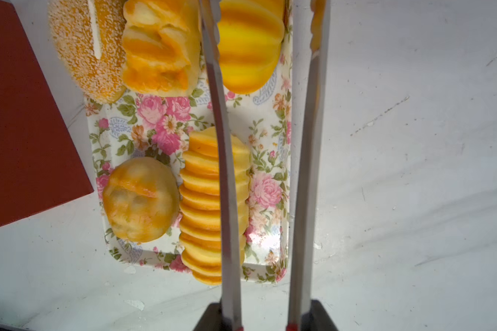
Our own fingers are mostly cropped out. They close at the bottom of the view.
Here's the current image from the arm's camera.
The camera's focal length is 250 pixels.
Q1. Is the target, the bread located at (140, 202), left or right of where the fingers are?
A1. Confirmed: left.

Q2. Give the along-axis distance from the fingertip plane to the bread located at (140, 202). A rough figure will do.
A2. Still 5 inches.

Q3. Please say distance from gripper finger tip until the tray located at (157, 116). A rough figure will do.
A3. Approximately 9 inches.

